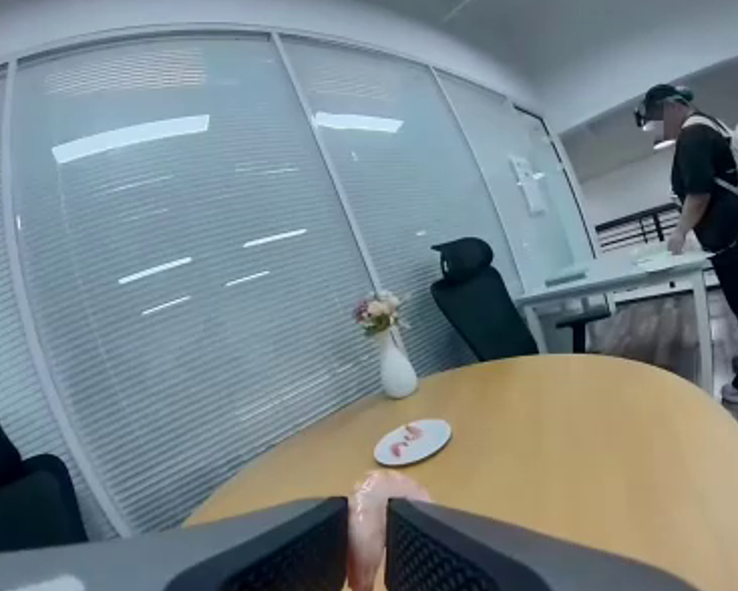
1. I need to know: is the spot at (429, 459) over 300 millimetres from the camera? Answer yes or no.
Yes.
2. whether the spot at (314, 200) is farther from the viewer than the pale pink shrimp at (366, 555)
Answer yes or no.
Yes.
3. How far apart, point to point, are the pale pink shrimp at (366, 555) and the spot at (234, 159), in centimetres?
121.5 centimetres.
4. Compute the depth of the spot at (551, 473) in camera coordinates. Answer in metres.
0.304 metres.
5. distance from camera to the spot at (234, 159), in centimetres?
103.0 centimetres.
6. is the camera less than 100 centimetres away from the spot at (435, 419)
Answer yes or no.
Yes.
